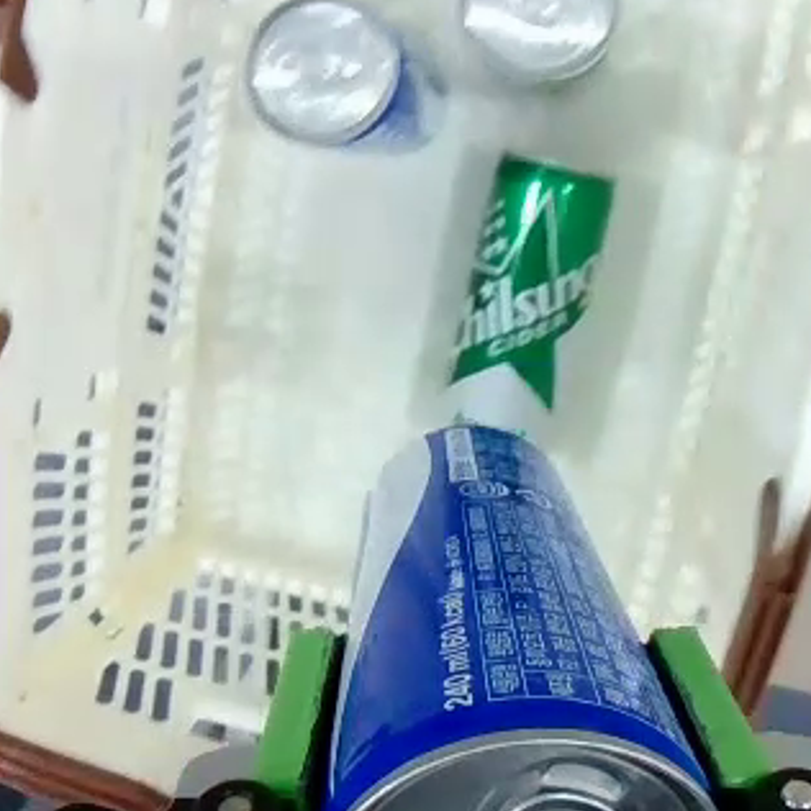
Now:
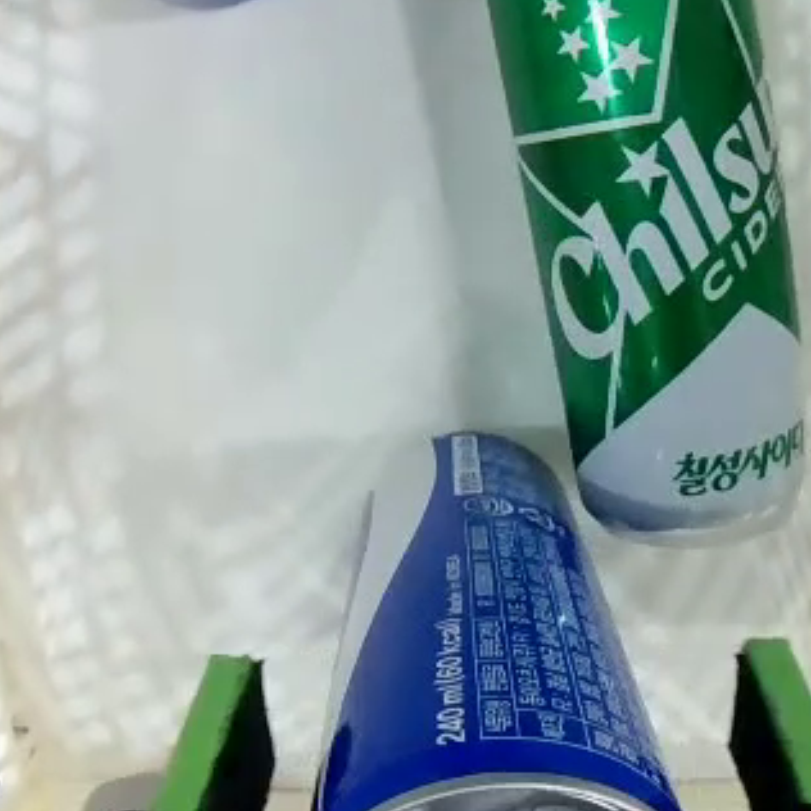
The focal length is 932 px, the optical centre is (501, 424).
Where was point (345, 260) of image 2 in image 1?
[417, 292]
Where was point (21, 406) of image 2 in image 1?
[235, 326]
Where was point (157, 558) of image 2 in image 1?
[286, 420]
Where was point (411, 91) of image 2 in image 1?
[465, 218]
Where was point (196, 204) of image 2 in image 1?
[351, 248]
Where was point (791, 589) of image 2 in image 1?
[615, 517]
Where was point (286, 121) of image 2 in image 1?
[402, 219]
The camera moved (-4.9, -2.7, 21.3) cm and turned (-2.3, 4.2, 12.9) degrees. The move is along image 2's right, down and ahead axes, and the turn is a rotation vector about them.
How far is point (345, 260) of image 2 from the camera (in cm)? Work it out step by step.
In image 1: (417, 292)
Lens distortion: small
Without the rotation = (417, 292) rotated by (2.3, -4.2, -12.9) degrees = (315, 283)
Parallax in x = 315 - 345 = -30 px
Pixels from centre = 315 - 501 = -186 px
Depth = (focal length × move right - pixels from centre × move ahead) / parallax = (932 × (-4.9) - (-186) × 21.3) / (-30) = (-4566.8 - (-3961.8)) / (-30) = -605 / (-30) = 20.2 cm
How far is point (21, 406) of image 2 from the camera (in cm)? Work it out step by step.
In image 1: (235, 326)
Lens distortion: too large to triangulate
Estimated depth ≈ 21.4 cm
